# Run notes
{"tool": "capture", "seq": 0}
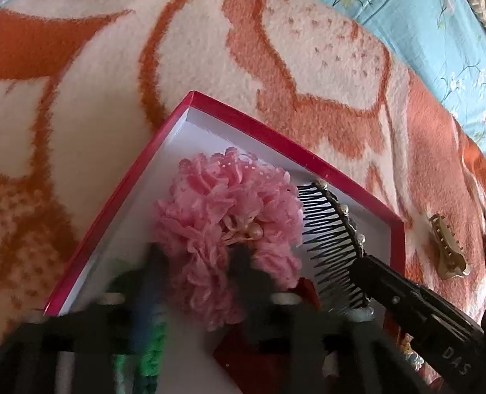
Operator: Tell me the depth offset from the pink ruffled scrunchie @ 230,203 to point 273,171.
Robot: approx. 1.0 inches
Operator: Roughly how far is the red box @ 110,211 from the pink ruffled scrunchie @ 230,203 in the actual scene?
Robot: approx. 2.2 inches
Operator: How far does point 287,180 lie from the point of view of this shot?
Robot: approx. 5.6 inches
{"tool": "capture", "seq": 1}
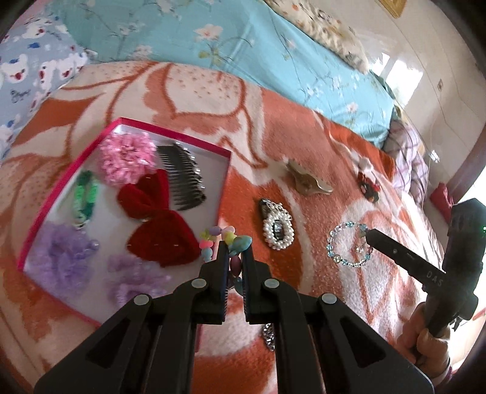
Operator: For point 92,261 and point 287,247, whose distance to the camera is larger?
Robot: point 287,247
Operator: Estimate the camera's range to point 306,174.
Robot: approx. 13.3 inches
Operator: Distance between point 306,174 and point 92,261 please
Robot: approx. 14.2 inches
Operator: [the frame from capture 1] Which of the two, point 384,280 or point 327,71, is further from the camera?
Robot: point 327,71
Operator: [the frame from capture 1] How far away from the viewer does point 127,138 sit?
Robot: approx. 8.6 inches
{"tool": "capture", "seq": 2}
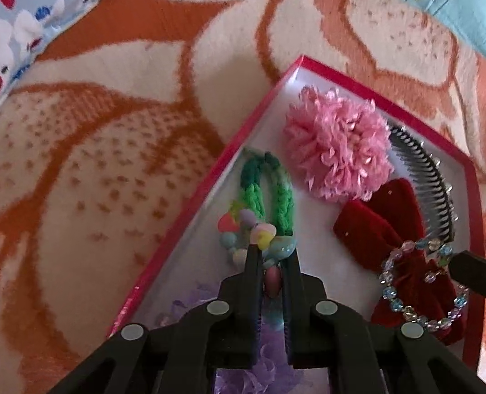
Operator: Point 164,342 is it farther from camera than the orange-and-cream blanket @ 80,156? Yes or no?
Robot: no
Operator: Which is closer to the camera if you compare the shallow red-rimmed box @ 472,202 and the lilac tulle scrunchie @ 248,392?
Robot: the lilac tulle scrunchie
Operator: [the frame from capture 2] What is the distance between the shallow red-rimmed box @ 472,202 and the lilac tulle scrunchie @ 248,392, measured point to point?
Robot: approx. 9.6 inches
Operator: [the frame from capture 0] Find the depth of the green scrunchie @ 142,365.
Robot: approx. 3.5 inches
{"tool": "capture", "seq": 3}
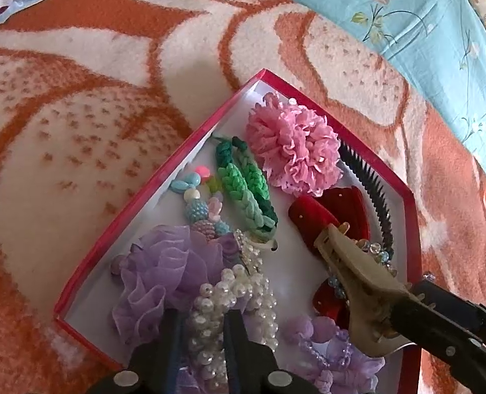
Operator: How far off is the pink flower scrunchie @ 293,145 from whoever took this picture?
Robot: approx. 8.4 inches
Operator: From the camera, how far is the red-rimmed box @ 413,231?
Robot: approx. 10.9 inches
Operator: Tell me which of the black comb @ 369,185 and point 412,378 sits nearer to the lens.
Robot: point 412,378
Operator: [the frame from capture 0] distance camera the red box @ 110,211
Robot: approx. 4.2 inches
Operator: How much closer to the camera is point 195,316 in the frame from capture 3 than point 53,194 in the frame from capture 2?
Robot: 1.3 inches
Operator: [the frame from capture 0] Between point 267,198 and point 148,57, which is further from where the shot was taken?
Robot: point 148,57
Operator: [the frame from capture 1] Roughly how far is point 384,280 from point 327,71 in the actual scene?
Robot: approx. 24.1 inches
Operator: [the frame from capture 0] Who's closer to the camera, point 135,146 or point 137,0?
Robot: point 135,146
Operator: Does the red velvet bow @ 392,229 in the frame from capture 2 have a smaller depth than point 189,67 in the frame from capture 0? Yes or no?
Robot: yes
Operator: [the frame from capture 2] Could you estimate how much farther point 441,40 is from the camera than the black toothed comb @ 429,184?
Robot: approx. 4.4 inches
